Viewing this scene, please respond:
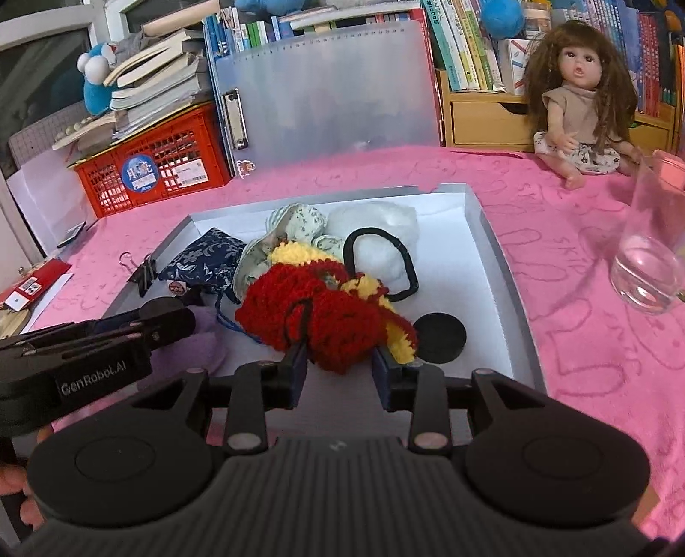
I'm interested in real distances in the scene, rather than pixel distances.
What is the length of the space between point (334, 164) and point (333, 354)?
0.37m

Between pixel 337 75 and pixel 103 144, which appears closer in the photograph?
pixel 337 75

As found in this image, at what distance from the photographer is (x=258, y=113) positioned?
0.44m

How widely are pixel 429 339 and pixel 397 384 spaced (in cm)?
9.9

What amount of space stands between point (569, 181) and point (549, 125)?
89 millimetres

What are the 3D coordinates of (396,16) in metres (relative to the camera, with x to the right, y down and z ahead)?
(0.087, -0.388, 0.361)

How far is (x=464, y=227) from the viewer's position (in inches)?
10.67

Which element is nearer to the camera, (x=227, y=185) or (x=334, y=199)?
(x=334, y=199)

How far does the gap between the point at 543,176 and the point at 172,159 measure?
0.59 m

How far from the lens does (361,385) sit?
17.3 centimetres

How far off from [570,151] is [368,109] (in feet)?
0.97

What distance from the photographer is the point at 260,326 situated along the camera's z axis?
0.16 m

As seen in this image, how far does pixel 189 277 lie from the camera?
0.750ft

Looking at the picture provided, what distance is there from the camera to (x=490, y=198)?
31.5 centimetres

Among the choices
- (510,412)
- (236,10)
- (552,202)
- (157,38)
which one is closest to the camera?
(510,412)

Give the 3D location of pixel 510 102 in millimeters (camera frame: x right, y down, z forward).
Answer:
(270, -267, 395)

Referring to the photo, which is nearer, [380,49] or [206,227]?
[206,227]

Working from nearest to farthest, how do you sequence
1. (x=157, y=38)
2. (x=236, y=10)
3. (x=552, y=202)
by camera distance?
(x=552, y=202) < (x=236, y=10) < (x=157, y=38)

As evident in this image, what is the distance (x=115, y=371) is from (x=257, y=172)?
429 millimetres

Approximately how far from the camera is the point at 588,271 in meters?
0.20

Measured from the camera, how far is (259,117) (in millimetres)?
447

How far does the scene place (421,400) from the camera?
0.07 metres

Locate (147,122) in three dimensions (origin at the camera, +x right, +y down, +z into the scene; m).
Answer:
(-0.329, -0.260, 0.435)
